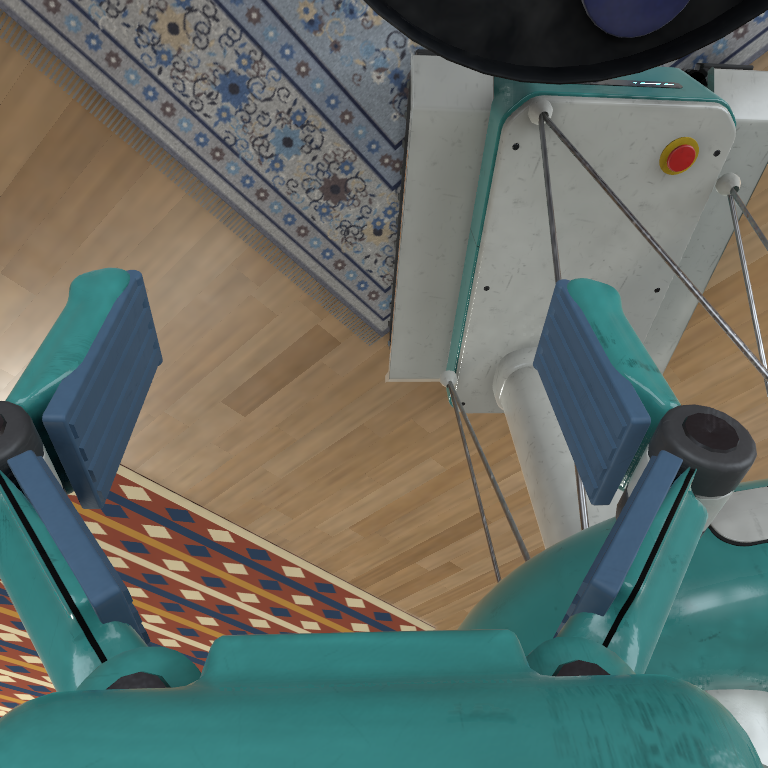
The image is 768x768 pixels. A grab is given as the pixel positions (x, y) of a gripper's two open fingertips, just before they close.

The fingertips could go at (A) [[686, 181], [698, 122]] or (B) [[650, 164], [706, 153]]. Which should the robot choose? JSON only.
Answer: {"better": "B", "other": "slips"}

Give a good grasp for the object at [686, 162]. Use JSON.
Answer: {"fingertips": [[660, 173], [698, 137]]}

